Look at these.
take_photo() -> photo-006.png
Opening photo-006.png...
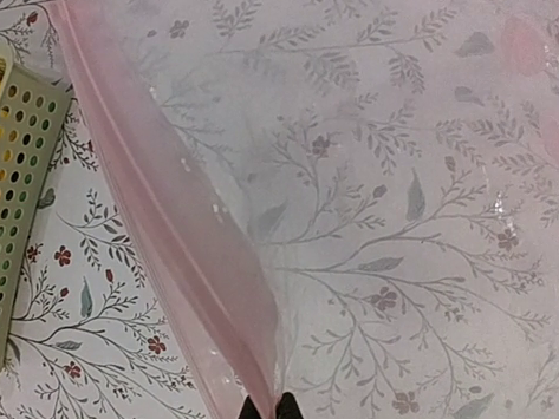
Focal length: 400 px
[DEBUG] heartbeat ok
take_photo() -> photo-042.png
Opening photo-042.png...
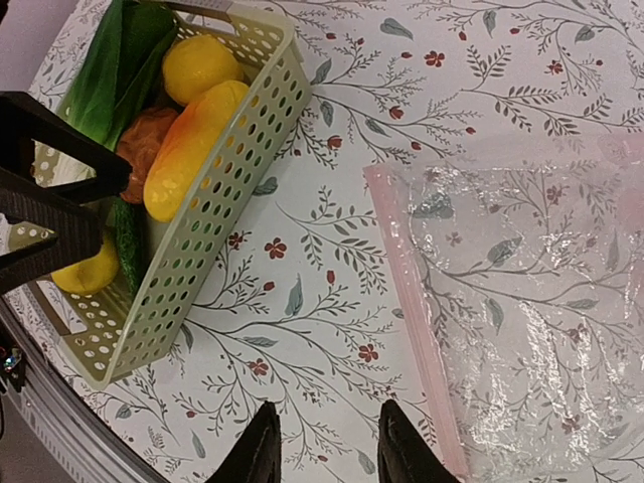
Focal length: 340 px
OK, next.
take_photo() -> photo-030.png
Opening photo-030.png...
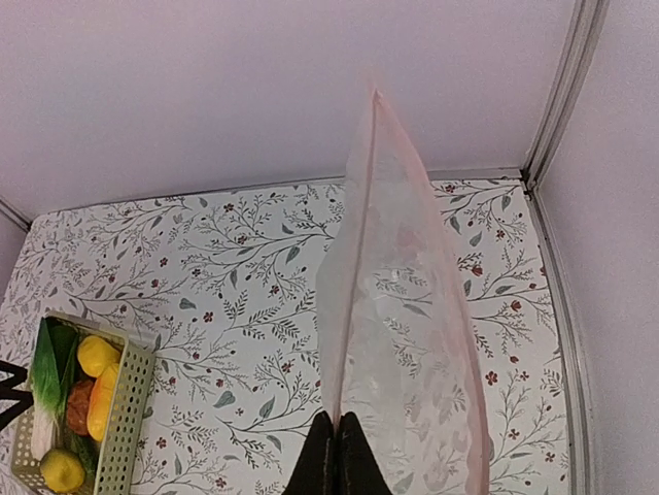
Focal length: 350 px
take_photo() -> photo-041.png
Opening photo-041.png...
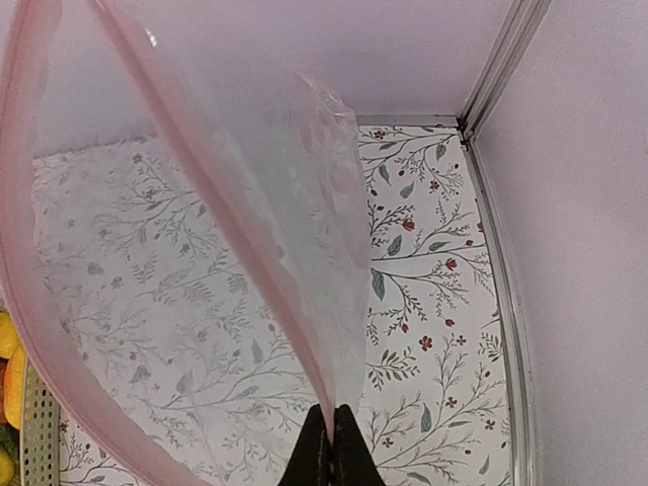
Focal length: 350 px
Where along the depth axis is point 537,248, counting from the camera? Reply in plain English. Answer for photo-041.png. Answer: Seen from the camera, point 537,248 lies at a depth of 38.3 cm.
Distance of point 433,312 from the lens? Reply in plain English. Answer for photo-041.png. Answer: Measured from the camera, point 433,312 is 39.6 cm away.
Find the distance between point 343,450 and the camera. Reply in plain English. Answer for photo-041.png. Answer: From the lens, point 343,450 is about 6.8 cm away.
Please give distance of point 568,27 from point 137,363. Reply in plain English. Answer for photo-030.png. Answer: The real-world distance between point 568,27 and point 137,363 is approximately 73.0 cm.
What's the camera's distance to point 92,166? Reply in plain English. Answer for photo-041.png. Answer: Point 92,166 sits 46.2 cm from the camera.
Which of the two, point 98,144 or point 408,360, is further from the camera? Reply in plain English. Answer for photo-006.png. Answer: Given point 98,144 and point 408,360, the farther one from the lens is point 98,144.
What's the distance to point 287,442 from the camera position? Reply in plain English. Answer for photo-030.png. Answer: From where the picture was taken, point 287,442 is about 38.6 cm away.
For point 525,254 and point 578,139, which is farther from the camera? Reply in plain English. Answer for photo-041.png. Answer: Comparing point 525,254 with point 578,139, the object at greater depth is point 525,254.
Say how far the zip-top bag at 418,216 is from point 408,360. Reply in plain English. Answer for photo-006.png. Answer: Between the zip-top bag at 418,216 and point 408,360, the distance is 9.4 cm.
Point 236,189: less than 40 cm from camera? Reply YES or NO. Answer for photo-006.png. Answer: YES
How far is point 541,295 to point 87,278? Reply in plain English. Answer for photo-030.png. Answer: distance from point 541,295 to point 87,278 is roughly 76.8 cm
